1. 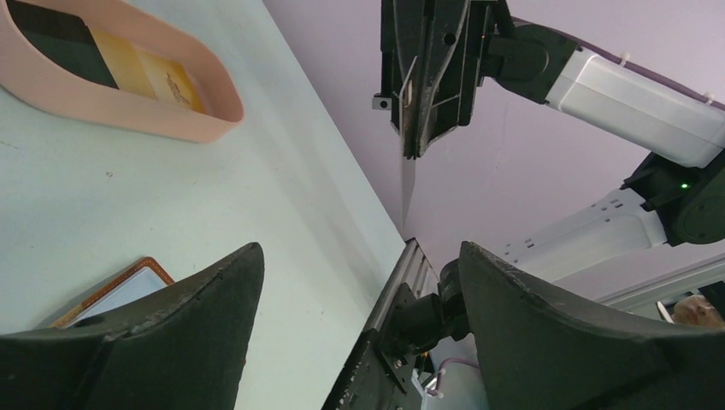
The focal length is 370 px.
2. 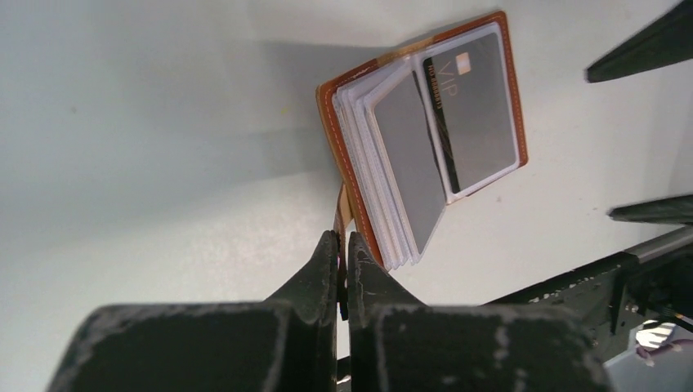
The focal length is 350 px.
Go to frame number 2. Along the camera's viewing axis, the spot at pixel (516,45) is 22.7 cm out.
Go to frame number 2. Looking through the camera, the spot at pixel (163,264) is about 17.6 cm away.
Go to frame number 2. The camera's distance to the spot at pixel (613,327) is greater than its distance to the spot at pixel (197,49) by 20.7 cm.
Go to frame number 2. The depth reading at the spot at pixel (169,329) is 3.2 cm.
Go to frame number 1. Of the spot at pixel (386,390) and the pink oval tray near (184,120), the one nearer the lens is the pink oval tray near (184,120).
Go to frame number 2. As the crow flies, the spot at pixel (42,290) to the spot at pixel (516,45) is 29.4 cm.
